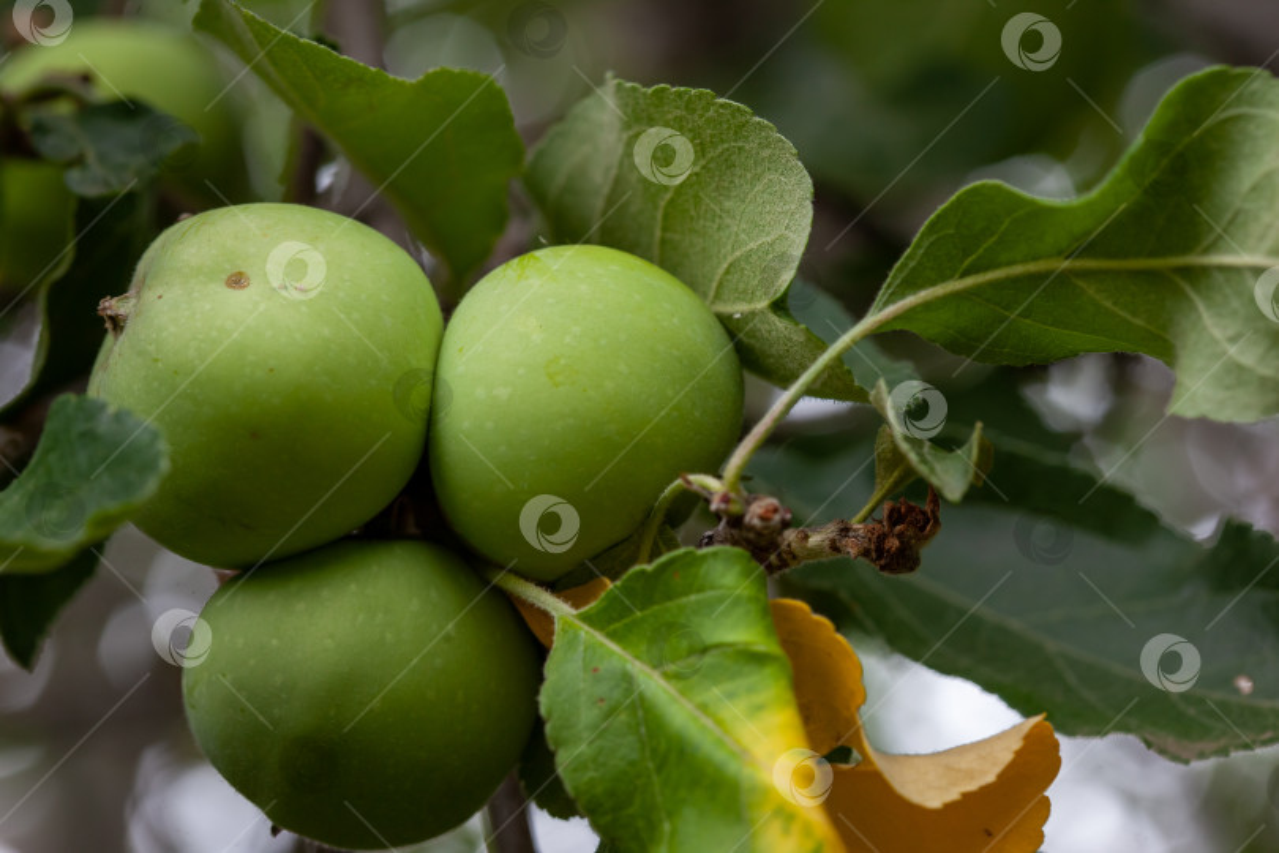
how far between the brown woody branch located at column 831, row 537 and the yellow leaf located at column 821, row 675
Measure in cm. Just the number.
2.2
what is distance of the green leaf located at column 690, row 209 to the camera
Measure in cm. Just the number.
31.3
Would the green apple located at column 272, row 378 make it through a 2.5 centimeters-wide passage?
No.
